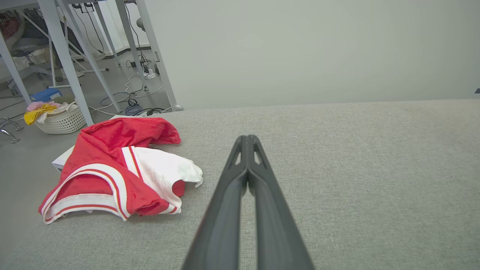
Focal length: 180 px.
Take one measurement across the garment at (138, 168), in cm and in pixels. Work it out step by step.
True size ≈ 21.7 cm
Endpoints: (61, 171), (197, 166)
Size in the image = √((197 − 61)² + (171 − 166)²) = 136 px
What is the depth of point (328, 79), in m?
0.626
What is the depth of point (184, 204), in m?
0.251
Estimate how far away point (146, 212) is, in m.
0.219
